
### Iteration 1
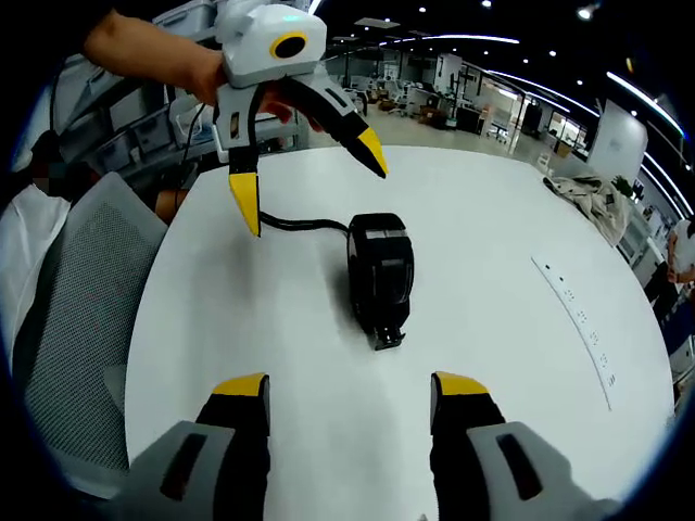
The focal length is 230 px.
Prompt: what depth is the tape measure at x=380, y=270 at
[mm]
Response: 162mm.

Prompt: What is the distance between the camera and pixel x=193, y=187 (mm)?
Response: 403mm.

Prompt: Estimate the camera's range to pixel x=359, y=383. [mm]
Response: 173mm.


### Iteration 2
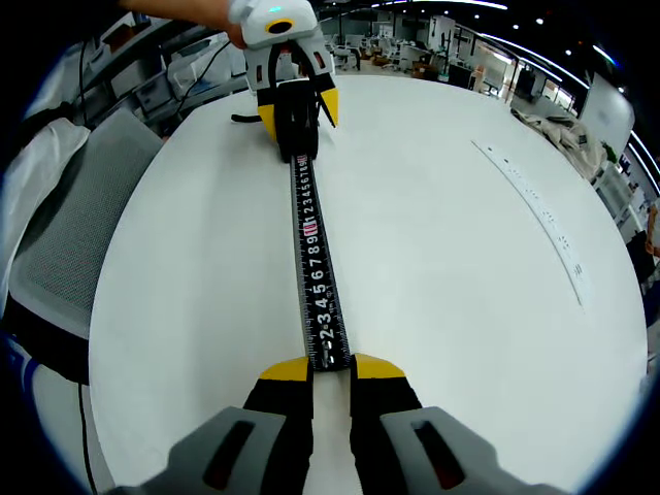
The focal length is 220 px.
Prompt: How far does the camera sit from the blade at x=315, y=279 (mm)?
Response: 141mm.


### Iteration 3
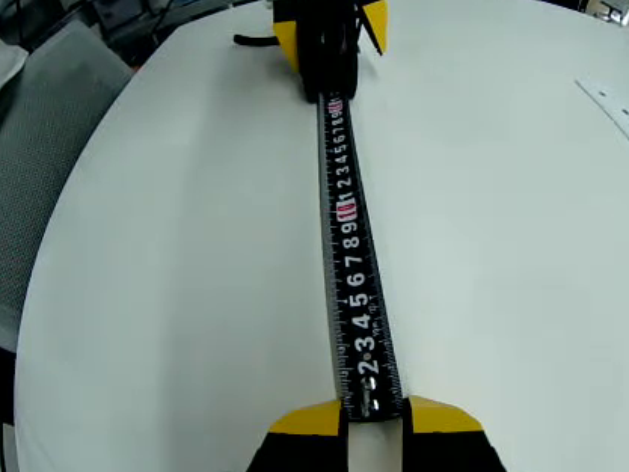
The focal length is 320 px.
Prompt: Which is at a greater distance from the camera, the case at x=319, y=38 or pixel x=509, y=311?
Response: The case at x=319, y=38.

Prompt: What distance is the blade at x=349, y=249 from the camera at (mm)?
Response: 152mm.

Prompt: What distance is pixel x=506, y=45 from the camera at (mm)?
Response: 286mm.

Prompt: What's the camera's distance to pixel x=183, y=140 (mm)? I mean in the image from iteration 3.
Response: 249mm.


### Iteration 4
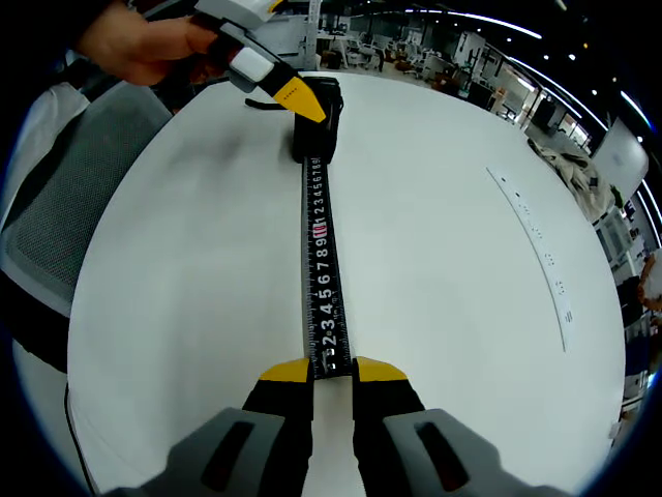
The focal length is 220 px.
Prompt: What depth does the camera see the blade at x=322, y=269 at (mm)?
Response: 146mm.

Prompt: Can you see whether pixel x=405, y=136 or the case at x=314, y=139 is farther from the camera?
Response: Pixel x=405, y=136.

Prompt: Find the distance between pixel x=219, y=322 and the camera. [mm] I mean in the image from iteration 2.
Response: 138mm.

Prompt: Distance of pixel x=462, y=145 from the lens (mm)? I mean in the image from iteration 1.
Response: 3072mm.


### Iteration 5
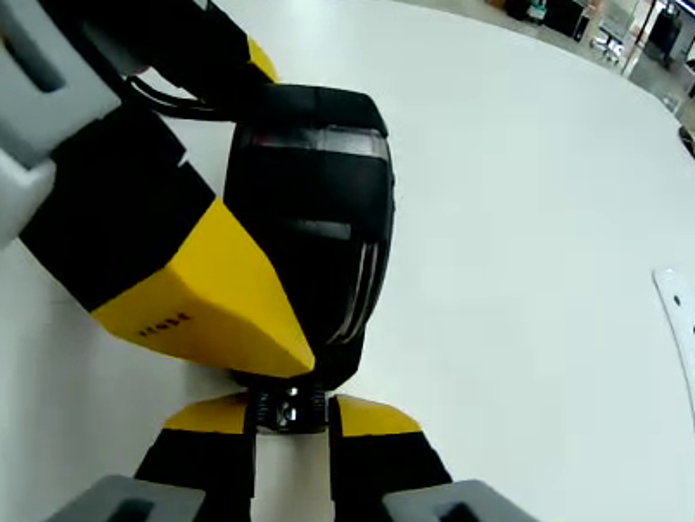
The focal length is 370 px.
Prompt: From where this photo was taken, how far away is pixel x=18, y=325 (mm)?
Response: 114mm.

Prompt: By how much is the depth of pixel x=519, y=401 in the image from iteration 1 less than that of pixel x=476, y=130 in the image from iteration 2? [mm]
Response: 150mm.

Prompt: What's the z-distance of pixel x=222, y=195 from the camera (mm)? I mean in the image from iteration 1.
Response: 369mm.

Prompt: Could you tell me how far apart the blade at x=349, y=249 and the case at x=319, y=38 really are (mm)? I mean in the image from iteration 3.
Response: 158mm.

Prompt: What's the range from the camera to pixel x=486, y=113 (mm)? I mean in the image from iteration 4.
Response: 508mm.

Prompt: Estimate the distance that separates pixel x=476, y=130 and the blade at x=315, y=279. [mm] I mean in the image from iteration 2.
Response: 413mm.

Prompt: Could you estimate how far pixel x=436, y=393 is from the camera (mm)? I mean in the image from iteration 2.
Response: 109mm.

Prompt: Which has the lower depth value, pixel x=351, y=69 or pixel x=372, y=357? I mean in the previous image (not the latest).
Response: Pixel x=372, y=357.

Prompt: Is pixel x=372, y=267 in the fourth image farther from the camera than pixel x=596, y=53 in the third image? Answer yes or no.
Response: No.

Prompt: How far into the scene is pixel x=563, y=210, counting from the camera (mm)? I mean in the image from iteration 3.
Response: 153mm.

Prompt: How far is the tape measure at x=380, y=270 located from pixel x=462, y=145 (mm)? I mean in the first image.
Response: 3984mm.

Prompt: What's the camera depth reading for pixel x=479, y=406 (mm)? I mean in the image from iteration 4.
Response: 111mm.

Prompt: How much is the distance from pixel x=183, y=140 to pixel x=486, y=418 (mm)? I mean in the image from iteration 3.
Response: 283mm.

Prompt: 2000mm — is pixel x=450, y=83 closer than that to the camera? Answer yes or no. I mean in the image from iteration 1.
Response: No.

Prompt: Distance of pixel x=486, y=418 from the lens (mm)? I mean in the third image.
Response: 106mm.

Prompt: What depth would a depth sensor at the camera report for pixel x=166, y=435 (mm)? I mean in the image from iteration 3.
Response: 125mm.

